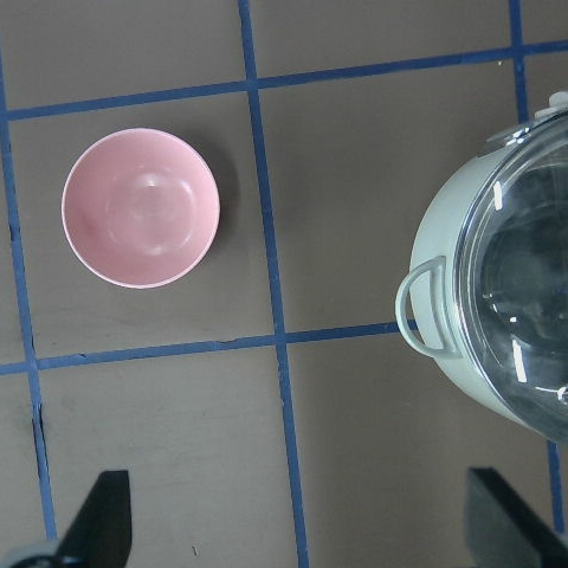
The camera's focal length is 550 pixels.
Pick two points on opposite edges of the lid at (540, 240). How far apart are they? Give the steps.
Actual span ≈ 20.9 cm
Edge pixels: (540, 126), (540, 431)
Span in the image = 431 − 126 = 305 px
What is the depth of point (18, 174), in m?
0.52
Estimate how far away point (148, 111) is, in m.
0.51
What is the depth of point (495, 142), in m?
0.41
